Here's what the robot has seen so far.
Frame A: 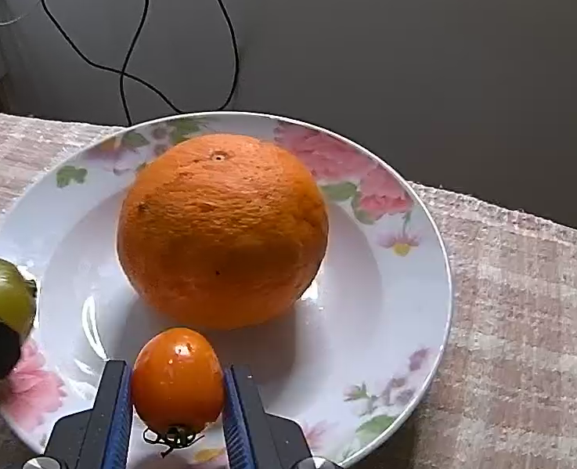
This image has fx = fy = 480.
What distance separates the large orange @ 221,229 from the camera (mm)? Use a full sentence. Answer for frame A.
The camera sees the large orange @ 221,229 at a depth of 138 mm.
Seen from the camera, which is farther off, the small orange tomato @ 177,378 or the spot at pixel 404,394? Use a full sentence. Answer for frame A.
For the small orange tomato @ 177,378 versus the spot at pixel 404,394, the deeper object is the spot at pixel 404,394.
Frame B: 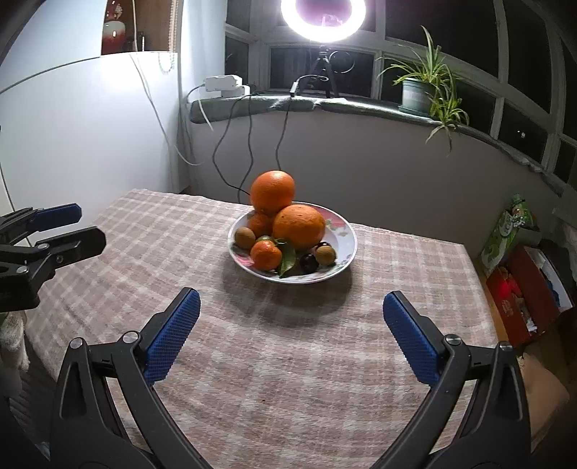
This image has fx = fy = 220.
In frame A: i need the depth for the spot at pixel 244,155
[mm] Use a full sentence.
From where the picture was taken, the spot at pixel 244,155 is about 157 mm away.
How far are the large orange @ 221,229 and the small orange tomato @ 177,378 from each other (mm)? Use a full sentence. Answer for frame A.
The estimated distance from the small orange tomato @ 177,378 to the large orange @ 221,229 is 47 mm.
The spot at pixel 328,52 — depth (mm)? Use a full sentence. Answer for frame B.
Seen from the camera, the spot at pixel 328,52 lies at a depth of 1011 mm.
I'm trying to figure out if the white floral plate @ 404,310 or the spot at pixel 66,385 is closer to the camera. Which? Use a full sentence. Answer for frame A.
Comparing how far the white floral plate @ 404,310 and the spot at pixel 66,385 are from the camera, the nearer is the spot at pixel 66,385.
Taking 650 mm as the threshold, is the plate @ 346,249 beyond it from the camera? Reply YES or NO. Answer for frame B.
NO
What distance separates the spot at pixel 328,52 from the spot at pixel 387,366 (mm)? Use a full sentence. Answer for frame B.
The vector from the spot at pixel 328,52 to the spot at pixel 387,366 has a length of 1454 mm.
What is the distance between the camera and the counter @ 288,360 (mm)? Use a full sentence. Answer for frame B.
The counter @ 288,360 lies at roughly 192 mm from the camera.
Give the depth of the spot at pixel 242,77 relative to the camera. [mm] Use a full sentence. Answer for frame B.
The range from the camera to the spot at pixel 242,77 is 1082 mm.
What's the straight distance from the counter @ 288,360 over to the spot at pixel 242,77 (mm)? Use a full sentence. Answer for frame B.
Measured in 3D, the distance from the counter @ 288,360 to the spot at pixel 242,77 is 1386 mm.
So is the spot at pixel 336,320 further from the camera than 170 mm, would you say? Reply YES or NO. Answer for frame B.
YES
